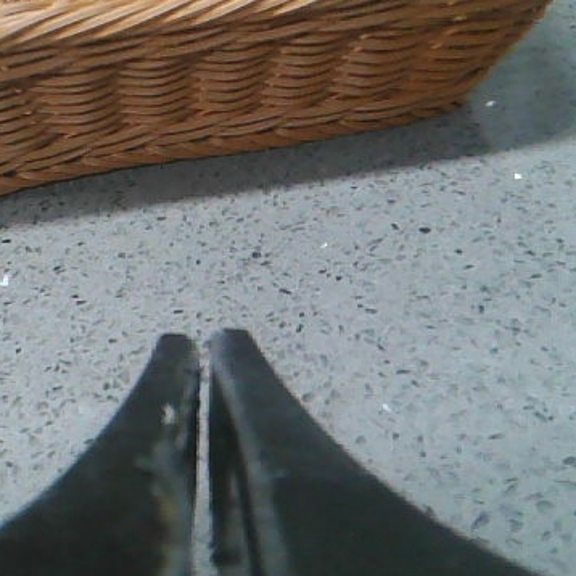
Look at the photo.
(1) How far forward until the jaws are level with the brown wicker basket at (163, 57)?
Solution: 10.6 cm.
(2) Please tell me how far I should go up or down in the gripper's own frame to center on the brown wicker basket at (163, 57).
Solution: 3.5 cm up.
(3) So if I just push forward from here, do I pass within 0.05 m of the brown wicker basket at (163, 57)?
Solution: Yep.
